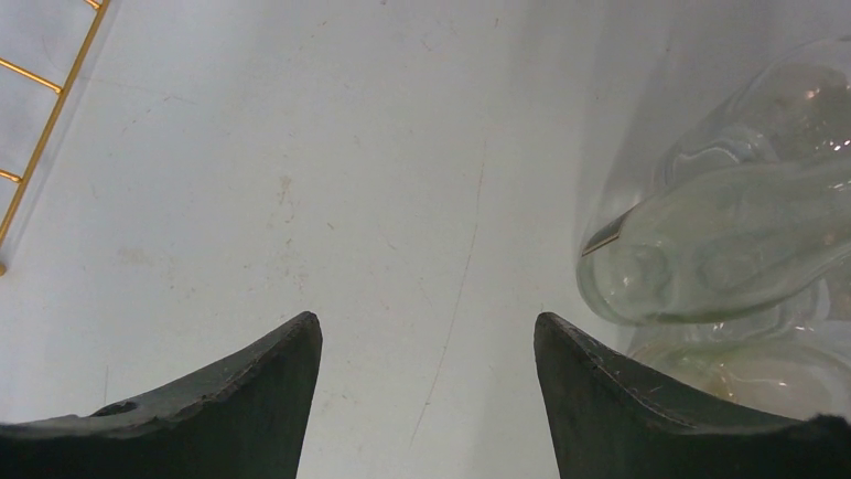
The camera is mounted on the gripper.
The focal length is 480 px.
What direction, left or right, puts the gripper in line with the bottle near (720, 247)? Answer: right
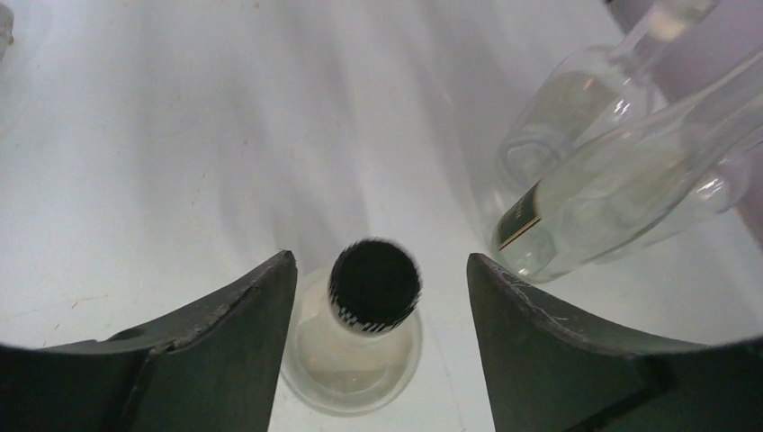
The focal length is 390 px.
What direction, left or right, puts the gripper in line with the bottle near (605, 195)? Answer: right
